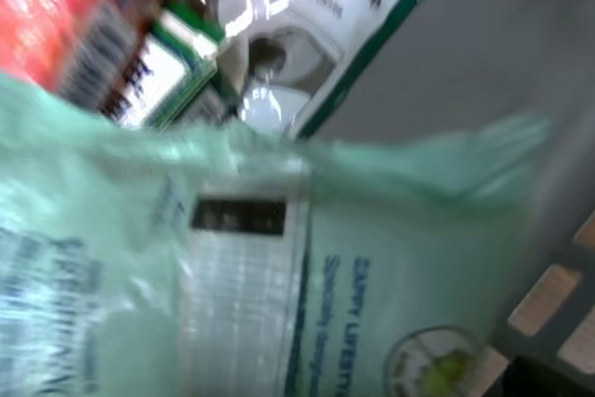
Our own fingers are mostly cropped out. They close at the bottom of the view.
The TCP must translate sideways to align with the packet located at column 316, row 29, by 1.1cm to the right.
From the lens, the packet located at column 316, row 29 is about 13.7cm away.
